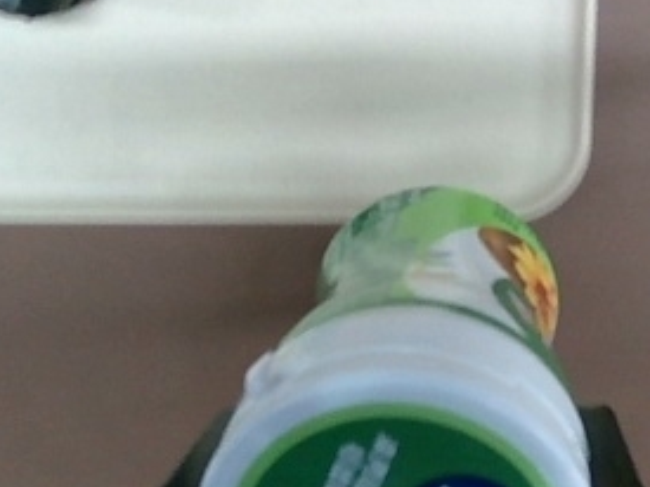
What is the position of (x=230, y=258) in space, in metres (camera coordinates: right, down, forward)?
(-0.039, 0.006, 0.402)

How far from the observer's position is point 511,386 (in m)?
0.126

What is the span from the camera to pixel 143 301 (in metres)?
0.416

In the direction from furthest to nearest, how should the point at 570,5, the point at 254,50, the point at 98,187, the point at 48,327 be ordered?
1. the point at 48,327
2. the point at 98,187
3. the point at 254,50
4. the point at 570,5

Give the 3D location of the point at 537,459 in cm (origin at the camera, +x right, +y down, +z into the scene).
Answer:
(2.8, 2.9, 12.2)

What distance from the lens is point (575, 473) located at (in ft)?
0.406

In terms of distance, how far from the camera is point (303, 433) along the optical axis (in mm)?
126

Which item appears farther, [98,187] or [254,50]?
[98,187]

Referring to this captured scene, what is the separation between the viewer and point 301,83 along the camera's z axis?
0.364 m

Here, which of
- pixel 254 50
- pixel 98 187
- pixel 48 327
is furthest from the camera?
pixel 48 327

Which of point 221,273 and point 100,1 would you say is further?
point 221,273

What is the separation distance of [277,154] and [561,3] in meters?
0.129

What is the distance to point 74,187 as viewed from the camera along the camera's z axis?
1.299 ft

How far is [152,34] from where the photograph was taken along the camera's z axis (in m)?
0.365

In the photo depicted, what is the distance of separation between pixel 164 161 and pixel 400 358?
0.900ft

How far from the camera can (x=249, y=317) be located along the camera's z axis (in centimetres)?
41.2

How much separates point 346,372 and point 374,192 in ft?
0.838

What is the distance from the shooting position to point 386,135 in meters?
0.367

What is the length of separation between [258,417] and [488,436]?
3.1cm

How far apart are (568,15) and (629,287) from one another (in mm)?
122

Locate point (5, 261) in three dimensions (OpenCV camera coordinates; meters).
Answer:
(-0.133, 0.006, 0.416)

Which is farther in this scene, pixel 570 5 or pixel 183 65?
pixel 183 65

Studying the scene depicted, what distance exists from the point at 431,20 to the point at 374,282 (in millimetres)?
208
